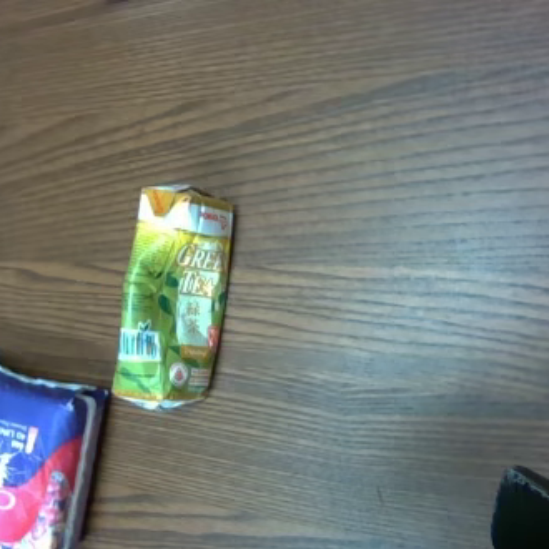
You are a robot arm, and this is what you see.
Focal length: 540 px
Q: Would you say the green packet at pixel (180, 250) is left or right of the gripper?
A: Confirmed: left.
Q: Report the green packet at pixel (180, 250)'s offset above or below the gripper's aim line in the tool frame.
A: It's 40 mm down in the gripper's frame.
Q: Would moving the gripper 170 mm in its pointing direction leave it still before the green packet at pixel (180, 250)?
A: Yes
